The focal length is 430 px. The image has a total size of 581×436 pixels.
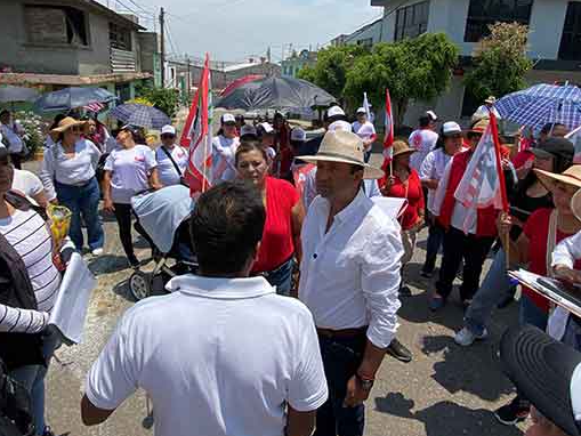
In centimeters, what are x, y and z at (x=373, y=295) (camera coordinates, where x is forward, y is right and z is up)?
(209, 41, -37)

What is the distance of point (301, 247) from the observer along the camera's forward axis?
2.46 meters

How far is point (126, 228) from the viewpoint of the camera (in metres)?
5.60

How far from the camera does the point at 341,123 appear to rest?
5774mm

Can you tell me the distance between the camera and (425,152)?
298 inches

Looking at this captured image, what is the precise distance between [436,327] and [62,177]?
4847 mm

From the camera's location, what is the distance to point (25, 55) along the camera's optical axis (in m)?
15.8

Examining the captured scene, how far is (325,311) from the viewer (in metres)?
2.23

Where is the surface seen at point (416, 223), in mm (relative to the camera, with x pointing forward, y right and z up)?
(4616, 1360, -53)

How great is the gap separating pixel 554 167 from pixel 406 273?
269 centimetres

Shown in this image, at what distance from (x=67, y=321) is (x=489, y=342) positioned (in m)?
3.65

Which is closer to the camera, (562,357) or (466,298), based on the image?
(562,357)

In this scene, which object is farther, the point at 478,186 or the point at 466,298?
the point at 466,298

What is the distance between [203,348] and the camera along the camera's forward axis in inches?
49.2

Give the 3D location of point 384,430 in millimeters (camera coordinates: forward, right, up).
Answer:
(3091, 670, -1516)

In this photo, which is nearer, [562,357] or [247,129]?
[562,357]

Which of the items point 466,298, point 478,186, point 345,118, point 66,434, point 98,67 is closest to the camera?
point 66,434

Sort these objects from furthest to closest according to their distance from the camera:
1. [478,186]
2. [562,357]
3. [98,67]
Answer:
[98,67]
[478,186]
[562,357]

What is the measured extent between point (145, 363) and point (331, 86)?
78.7 ft

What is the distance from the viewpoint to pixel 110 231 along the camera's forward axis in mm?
7208

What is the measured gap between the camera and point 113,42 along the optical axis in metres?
21.4

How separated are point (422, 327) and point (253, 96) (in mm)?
4619

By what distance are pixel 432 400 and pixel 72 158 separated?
499 cm
